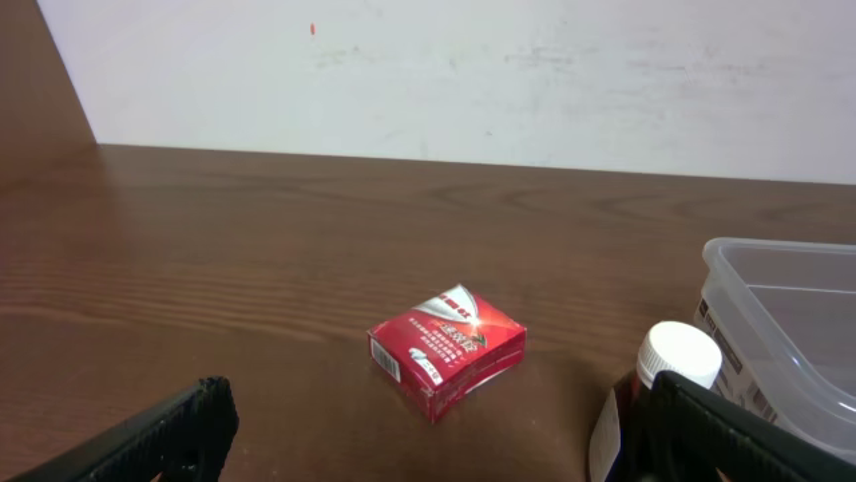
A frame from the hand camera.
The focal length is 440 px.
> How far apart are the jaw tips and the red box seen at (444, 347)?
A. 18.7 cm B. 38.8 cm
A. 18.7 cm
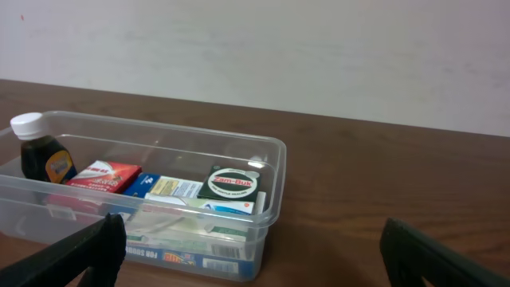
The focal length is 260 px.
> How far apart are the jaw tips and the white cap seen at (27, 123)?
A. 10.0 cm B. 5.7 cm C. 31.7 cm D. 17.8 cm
C. 31.7 cm
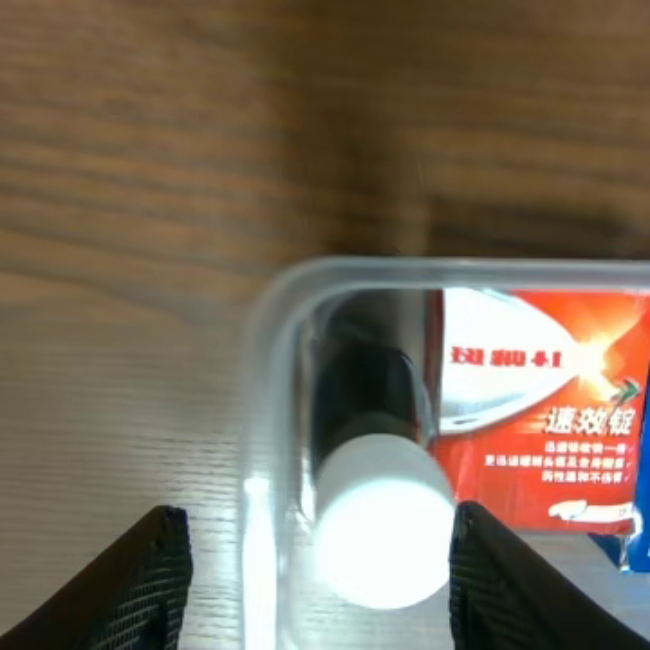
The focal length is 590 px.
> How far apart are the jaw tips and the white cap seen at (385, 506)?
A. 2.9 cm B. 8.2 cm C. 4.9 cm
A. 2.9 cm
